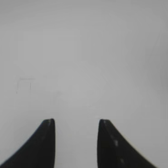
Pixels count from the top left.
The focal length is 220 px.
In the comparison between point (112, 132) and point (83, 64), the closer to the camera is point (112, 132).
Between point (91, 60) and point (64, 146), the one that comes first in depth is point (64, 146).
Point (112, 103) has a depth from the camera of 0.39m.
